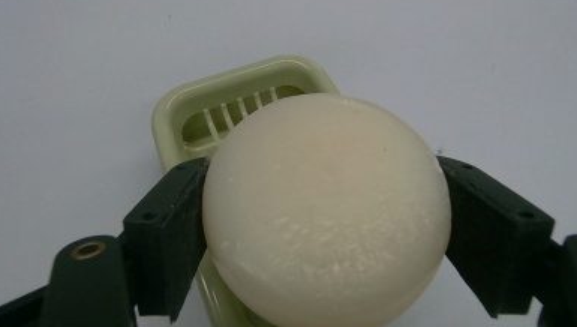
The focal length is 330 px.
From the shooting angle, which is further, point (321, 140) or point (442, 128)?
point (442, 128)

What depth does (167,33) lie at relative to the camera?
0.679 feet

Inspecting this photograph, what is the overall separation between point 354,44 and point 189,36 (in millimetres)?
106

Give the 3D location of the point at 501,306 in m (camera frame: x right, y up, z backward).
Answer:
(0.047, -0.031, -0.072)

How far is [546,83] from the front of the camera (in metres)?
0.20

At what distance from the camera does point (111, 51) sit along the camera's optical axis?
0.651ft

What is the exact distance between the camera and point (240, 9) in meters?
0.22

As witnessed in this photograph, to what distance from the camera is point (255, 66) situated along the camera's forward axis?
15.6 cm

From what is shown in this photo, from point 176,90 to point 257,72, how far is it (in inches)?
1.52

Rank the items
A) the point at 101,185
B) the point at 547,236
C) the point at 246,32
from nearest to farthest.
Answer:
the point at 547,236 → the point at 101,185 → the point at 246,32

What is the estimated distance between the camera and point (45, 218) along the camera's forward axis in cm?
15.1

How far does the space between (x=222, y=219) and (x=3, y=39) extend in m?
0.22

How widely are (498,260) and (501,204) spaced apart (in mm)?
12

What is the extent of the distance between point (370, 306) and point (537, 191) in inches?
5.90

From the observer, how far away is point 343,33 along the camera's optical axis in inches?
8.37

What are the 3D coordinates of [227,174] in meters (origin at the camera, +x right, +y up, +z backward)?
(-0.015, -0.003, -0.081)

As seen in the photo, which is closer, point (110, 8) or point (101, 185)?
point (101, 185)

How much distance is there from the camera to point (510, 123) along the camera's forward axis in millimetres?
185

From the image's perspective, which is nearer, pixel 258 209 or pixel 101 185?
pixel 258 209

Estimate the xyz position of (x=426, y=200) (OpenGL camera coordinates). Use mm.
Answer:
(32, -9, -77)

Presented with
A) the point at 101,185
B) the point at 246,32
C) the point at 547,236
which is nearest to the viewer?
the point at 547,236

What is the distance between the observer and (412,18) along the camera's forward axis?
0.726 ft

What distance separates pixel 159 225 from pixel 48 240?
0.12 meters
